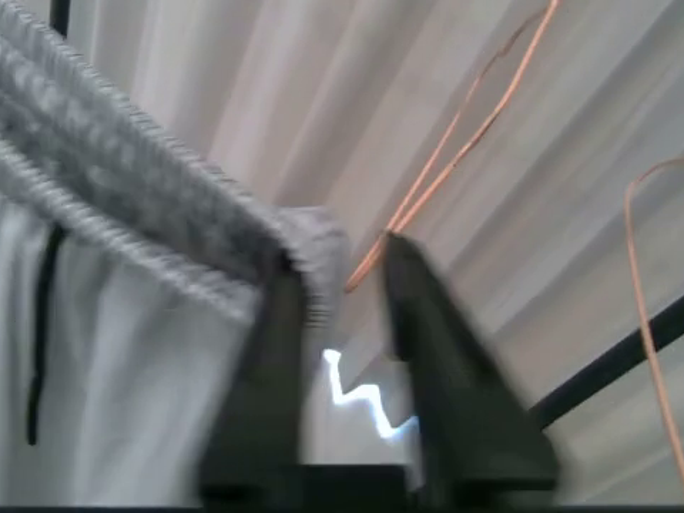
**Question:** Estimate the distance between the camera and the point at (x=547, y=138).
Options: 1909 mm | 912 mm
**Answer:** 912 mm

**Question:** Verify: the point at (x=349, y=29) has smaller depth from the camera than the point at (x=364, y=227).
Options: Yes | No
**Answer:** Yes

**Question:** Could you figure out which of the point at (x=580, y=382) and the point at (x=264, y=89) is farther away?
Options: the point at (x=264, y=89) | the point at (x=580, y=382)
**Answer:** the point at (x=264, y=89)

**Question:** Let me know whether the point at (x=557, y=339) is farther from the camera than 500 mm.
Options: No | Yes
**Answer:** Yes

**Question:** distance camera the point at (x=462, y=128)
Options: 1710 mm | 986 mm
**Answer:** 986 mm

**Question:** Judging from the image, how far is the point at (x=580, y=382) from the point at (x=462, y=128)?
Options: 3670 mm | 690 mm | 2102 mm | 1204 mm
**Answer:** 690 mm

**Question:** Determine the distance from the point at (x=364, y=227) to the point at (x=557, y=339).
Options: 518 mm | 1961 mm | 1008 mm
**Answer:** 518 mm

